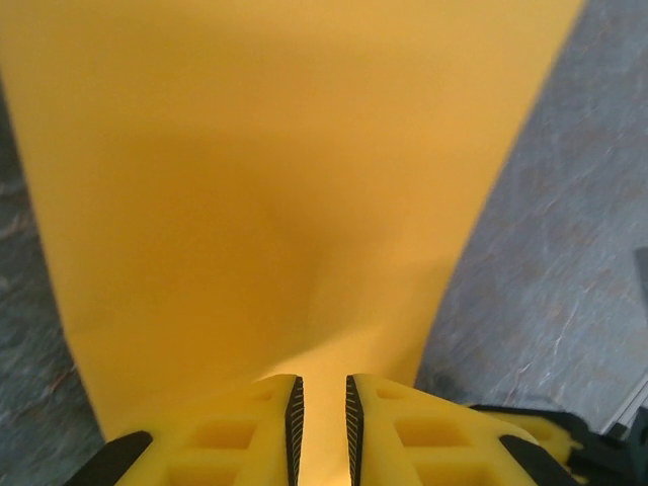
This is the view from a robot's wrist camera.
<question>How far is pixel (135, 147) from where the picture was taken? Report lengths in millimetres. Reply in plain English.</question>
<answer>75 millimeters or so.</answer>
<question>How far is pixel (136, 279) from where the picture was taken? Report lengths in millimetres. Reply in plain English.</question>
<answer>81 millimeters or so.</answer>
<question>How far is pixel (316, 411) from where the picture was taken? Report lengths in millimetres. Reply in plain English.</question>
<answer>122 millimeters or so.</answer>
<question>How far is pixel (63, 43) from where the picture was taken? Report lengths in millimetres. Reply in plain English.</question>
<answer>65 millimeters or so.</answer>
